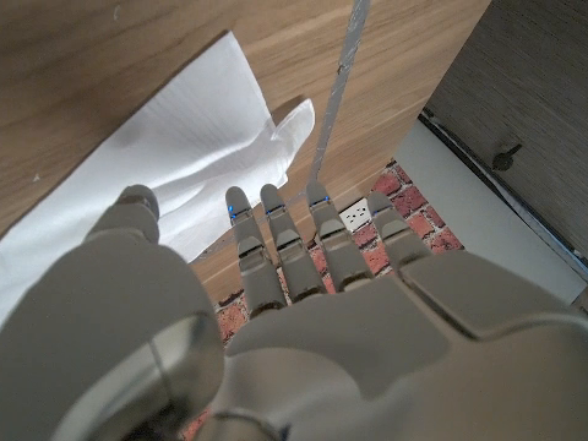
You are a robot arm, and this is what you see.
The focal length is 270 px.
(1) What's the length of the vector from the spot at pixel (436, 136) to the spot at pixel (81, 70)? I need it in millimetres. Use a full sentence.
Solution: A string stretched from the spot at pixel (436, 136) to the spot at pixel (81, 70) would measure 1989 mm.
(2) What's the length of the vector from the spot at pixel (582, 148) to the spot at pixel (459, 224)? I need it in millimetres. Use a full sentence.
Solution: A string stretched from the spot at pixel (582, 148) to the spot at pixel (459, 224) would measure 533 mm.
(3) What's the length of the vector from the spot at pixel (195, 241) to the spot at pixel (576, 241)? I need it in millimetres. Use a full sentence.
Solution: A string stretched from the spot at pixel (195, 241) to the spot at pixel (576, 241) would measure 1904 mm.
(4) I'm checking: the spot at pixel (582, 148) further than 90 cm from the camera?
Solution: Yes
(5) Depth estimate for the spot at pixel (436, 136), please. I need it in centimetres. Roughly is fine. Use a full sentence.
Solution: The camera sees the spot at pixel (436, 136) at a depth of 181 cm.
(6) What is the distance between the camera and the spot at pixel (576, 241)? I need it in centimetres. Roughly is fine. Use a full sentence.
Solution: Measured from the camera, the spot at pixel (576, 241) is 148 cm away.
